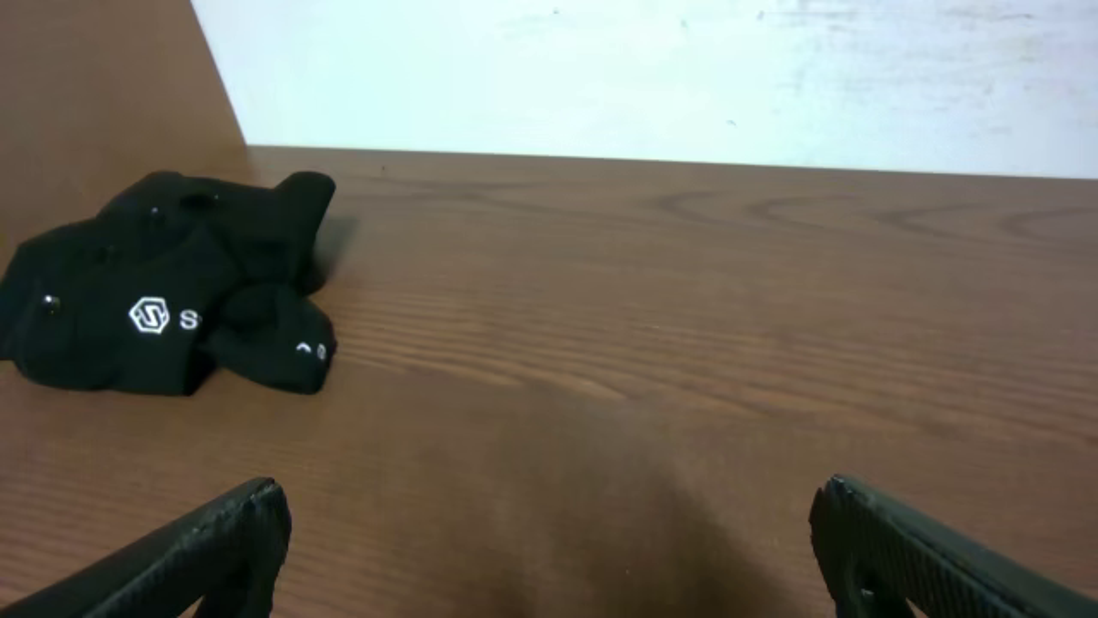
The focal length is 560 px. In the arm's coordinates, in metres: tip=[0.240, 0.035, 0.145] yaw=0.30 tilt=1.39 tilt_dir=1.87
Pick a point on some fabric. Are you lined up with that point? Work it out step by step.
Fabric: at (155, 292)
Spot straight below the gripper: below the image
Error right in the image ≈ -0.240 m
Error up in the image ≈ 0.215 m
Image right, in the arm's axes = (cos(yaw), sin(yaw)) = (cos(0.30), sin(0.30)) = (0.955, 0.296)
Image up, in the arm's axes = (-sin(yaw), cos(yaw)) = (-0.296, 0.955)
Move = error right × image right + error up × image up = -0.240 × (0.955, 0.296) + 0.215 × (-0.296, 0.955) = (-0.293, 0.134) m
Target = tip + move = (0.240, 0.035) + (-0.293, 0.134) = (-0.053, 0.169) m
Distance to move = √((-0.293)² + 0.134²) = 0.322 m
Lined up (within 0.02 m)? 0.322 ≥ 0.02, so no
